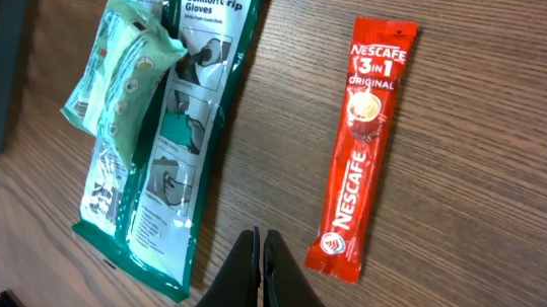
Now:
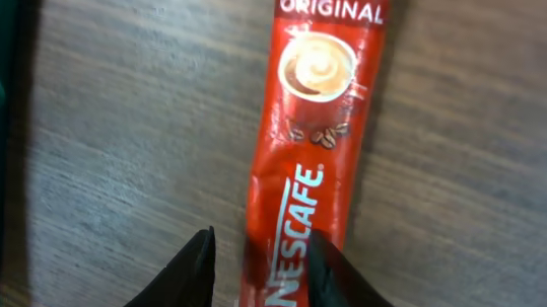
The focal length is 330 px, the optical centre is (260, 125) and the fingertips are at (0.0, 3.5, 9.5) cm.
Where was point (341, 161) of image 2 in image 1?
[374, 150]
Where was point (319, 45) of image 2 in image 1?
[365, 97]
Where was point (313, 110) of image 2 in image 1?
[361, 125]
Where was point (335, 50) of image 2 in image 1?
[372, 99]
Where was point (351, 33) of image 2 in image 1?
[379, 93]
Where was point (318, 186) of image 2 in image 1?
[363, 162]
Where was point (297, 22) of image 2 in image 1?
[356, 88]
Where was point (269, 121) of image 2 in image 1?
[342, 130]
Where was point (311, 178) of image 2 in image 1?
[360, 157]
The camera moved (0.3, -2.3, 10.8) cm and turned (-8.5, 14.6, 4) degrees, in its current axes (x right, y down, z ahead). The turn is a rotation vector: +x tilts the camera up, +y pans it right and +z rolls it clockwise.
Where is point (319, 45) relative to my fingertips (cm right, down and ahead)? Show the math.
Match in image 1: (365, 97)
Lens distortion: too large to triangulate
Estimated depth ≈ 7.7 cm
Right of the camera = (x − centre x) × depth / focal length = (319 − 260) × 7.7 / 330 = 1.4 cm
Down from the camera = (y − centre y) × depth / focal length = (45 − 125) × 7.7 / 330 = -1.9 cm
From the fingertips = (right, down, depth) − fingertips = (1.4, -1.9, 7.7) − (0.0, 3.5, 9.5) = (1.4, -5.4, -1.8) cm
Between the fingers? no
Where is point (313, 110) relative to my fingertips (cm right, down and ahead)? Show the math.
Match in image 1: (361, 125)
Lens distortion: too large to triangulate
Estimated depth ≈ 8.0 cm
Right of the camera = (x − centre x) × depth / focal length = (313 − 260) × 8.0 / 330 = 1.3 cm
Down from the camera = (y − centre y) × depth / focal length = (110 − 125) × 8.0 / 330 = -0.4 cm
From the fingertips = (right, down, depth) − fingertips = (1.3, -0.4, 8.0) − (0.0, 3.5, 9.5) = (1.3, -3.9, -1.5) cm
Between the fingers? no
